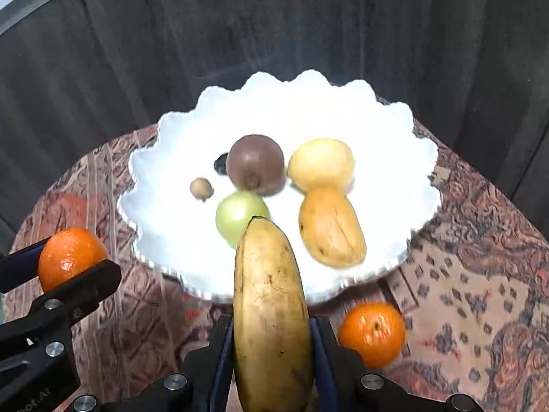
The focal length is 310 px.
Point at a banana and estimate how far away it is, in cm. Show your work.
Location: (271, 318)
Edges: (233, 340), (311, 336)
Size in the image = √((311 − 233)² + (340 − 336)²) = 78 px
Actual size ≈ 2.8 cm
Distance from the camera = focal length × actual size / size in the image = 310 × 2.8 / 78 = 11.1 cm
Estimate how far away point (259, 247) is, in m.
0.121
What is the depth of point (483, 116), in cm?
29.5
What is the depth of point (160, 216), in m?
0.277
